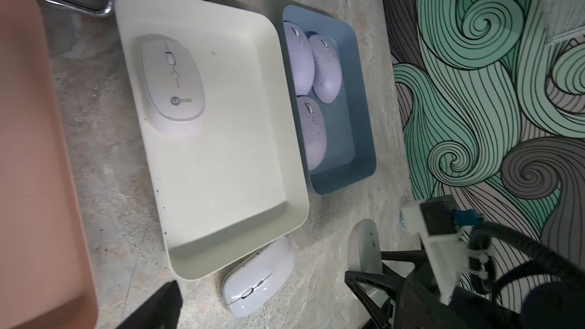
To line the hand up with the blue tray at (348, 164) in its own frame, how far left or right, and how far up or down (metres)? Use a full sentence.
The alignment correction needed for the blue tray at (348, 164) in the gripper's own frame is 0.111 metres to the right and 0.138 metres down.
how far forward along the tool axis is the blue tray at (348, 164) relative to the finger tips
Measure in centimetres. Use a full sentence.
The blue tray at (348, 164) lies ahead of the gripper tips, along the gripper axis, by 34.0 centimetres.
